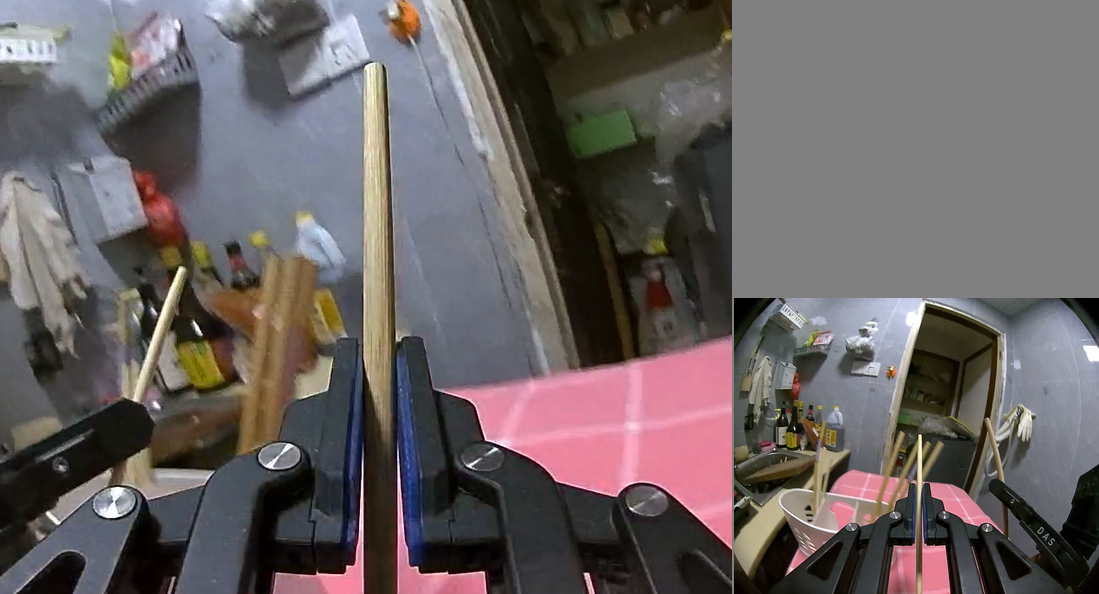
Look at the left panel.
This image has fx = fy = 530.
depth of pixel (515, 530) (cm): 7
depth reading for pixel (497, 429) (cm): 45
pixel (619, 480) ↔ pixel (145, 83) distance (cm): 103
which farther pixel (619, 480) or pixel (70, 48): pixel (70, 48)
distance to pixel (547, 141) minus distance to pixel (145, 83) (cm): 52
